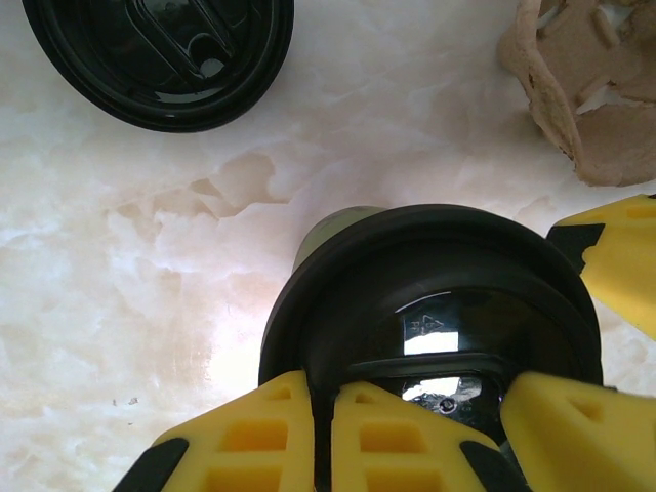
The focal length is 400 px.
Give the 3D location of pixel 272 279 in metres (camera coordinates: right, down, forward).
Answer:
(-0.025, 0.015, 0.204)

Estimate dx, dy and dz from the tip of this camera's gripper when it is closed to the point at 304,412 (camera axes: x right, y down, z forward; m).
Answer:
(-0.004, -0.005, -0.021)

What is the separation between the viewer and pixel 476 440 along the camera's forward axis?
0.065 m

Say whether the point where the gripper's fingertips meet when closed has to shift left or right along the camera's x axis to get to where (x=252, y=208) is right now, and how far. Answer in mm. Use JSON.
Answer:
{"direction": "left", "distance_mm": 34}

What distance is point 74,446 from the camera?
216 mm

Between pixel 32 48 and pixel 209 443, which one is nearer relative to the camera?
pixel 209 443

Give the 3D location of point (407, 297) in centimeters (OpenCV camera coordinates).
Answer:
(1.7, 0.9, 7.8)

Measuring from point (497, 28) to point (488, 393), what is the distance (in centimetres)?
17.1

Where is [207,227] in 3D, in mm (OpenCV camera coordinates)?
(-55, -11, 195)

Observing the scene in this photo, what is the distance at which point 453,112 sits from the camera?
193 millimetres

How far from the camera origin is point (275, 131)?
0.615 feet

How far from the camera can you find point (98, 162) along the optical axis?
18.3 cm

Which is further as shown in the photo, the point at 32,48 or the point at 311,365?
the point at 32,48

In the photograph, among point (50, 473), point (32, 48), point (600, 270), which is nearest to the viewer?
point (600, 270)

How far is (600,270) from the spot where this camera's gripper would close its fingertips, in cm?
10.7

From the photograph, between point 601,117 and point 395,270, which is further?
point 601,117

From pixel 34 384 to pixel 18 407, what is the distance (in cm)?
1.6

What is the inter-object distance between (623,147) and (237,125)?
0.547ft

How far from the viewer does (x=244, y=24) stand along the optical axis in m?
0.158

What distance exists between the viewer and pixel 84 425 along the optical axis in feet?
0.702

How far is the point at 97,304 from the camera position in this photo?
199mm

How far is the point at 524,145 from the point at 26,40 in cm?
23.1

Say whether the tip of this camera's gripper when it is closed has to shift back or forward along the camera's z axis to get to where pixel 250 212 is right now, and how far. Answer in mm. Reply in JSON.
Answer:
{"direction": "forward", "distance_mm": 102}

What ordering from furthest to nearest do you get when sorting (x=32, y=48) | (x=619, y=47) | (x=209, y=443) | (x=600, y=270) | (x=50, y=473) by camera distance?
1. (x=50, y=473)
2. (x=619, y=47)
3. (x=32, y=48)
4. (x=600, y=270)
5. (x=209, y=443)

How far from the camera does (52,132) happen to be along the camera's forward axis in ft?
0.585

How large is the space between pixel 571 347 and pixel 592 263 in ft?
0.204

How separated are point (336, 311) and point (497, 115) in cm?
16.0
